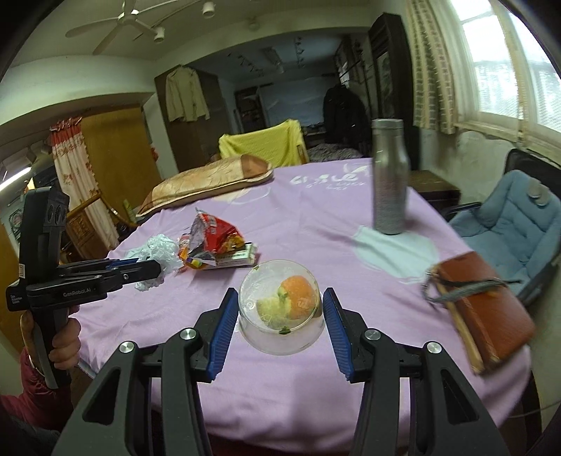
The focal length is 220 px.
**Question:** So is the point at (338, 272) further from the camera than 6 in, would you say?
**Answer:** Yes.

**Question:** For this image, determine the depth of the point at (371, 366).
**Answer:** 0.062 m.

